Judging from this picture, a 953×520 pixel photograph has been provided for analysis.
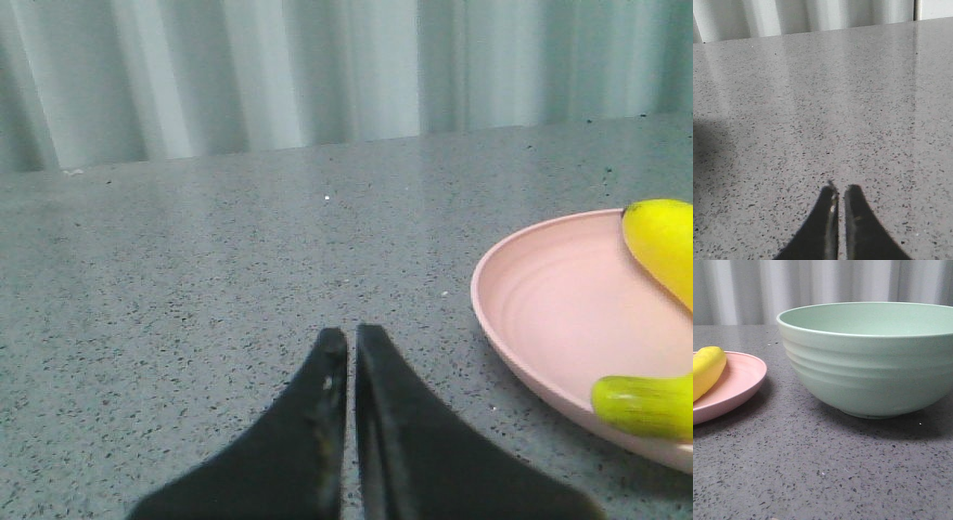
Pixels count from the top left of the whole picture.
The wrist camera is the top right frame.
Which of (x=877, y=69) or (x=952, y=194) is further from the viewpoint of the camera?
(x=877, y=69)

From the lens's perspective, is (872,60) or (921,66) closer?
(921,66)

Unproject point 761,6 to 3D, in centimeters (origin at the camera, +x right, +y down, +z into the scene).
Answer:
(-12.0, -24.2, 61.4)

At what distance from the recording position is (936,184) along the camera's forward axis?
21.2 cm

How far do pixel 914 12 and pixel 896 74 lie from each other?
11.68 inches

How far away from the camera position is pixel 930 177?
0.717 feet

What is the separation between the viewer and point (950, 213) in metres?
0.189

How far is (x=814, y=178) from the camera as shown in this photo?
9.18 inches

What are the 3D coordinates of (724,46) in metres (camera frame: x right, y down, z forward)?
(-0.186, -0.159, 0.597)

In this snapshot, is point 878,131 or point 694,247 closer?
point 694,247

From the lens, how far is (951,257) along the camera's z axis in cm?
16.4

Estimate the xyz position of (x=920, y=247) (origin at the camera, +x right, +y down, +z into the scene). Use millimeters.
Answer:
(54, 65, 172)

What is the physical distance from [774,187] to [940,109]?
0.177 metres

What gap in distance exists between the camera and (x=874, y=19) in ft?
2.071

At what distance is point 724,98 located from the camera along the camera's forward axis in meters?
0.384

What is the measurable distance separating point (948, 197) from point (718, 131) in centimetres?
22.1

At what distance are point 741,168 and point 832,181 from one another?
0.077 m

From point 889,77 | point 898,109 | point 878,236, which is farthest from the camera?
point 889,77

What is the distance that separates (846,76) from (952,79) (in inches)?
5.08

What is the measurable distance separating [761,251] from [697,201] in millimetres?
72

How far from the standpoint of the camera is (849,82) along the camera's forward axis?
384 mm

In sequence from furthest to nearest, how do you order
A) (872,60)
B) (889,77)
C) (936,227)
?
(872,60) > (889,77) > (936,227)

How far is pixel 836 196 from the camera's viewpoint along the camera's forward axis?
102mm
